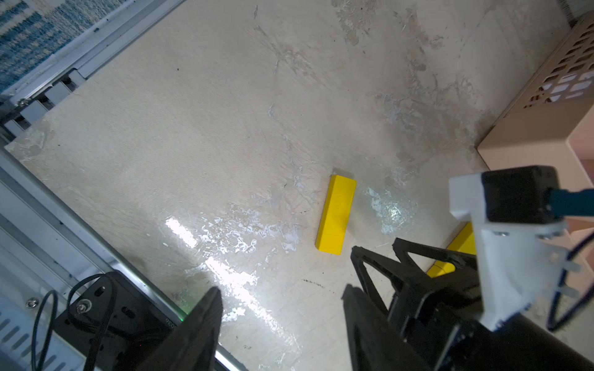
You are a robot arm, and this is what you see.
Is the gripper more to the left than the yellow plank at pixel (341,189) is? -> Yes.
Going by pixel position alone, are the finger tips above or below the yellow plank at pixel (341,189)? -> In the image, the finger tips are below the yellow plank at pixel (341,189).
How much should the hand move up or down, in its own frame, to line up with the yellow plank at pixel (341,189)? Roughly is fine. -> Move 37mm down.
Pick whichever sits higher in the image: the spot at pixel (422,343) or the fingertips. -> In the image, the fingertips appear higher than the spot at pixel (422,343).
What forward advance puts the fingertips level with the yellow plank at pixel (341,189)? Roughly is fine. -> The yellow plank at pixel (341,189): 162mm.
